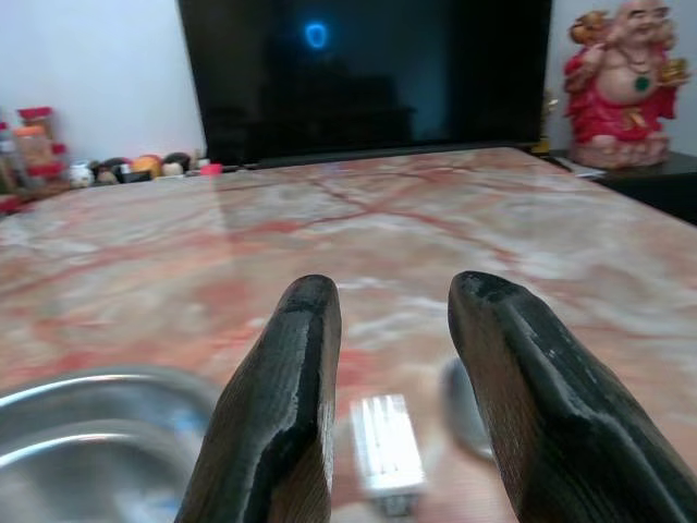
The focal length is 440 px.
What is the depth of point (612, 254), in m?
0.345
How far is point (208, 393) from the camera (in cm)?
17.0
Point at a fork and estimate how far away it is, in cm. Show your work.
Pixel: (381, 454)
Edges: (356, 463), (418, 450)
Span in the image = √((418 − 356)² + (463 − 450)²) = 63 px
Physical span ≈ 2.7 cm
Depth = focal length × physical span ÷ span in the image = 440 × 2.7 ÷ 63 = 18.9 cm
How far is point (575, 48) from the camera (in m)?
1.231
